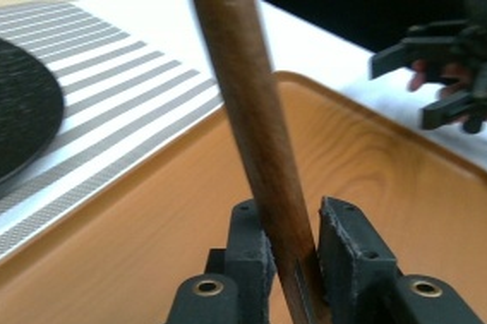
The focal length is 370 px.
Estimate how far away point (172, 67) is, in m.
0.378
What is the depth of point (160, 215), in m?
0.239
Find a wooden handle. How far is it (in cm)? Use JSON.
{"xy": [276, 198], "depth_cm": 8.4}
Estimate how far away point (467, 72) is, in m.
0.361
